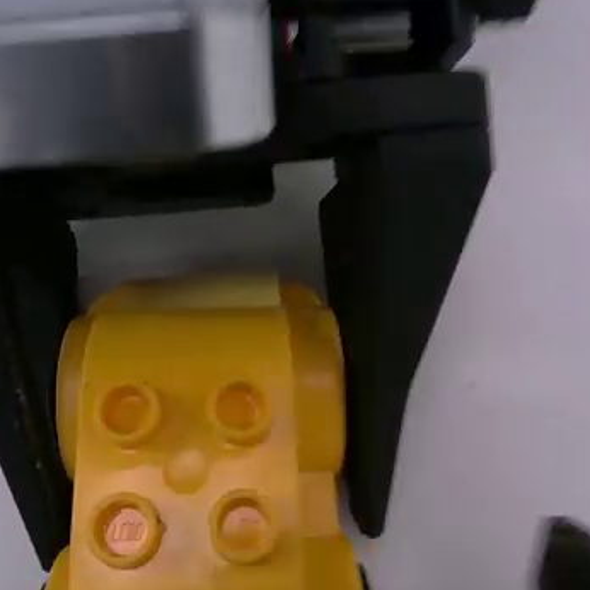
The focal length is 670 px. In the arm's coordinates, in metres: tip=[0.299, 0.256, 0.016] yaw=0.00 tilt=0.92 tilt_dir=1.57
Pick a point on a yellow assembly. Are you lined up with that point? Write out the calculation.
Yellow assembly: at (185, 471)
Going straight down, the gripper lands at: (250, 560)
Error right in the image ≈ -0.009 m
Error up in the image ≈ 0.013 m
Image right, in the arm's axes = (cos(yaw), sin(yaw)) = (cos(0.00), sin(0.00)) = (1.000, 0.000)
Image up, in the arm's axes = (-sin(yaw), cos(yaw)) = (0.000, 1.000)
Move = error right × image right + error up × image up = -0.009 × (1.000, 0.000) + 0.013 × (0.000, 1.000) = (-0.009, 0.013) m
New position = tip + move = (0.299, 0.256) + (-0.009, 0.013) = (0.290, 0.269) m
Length of the move = √((-0.009)² + 0.013²) = 0.016 m
Lined up (within 0.02 m)? 0.016 < 0.02, so yes
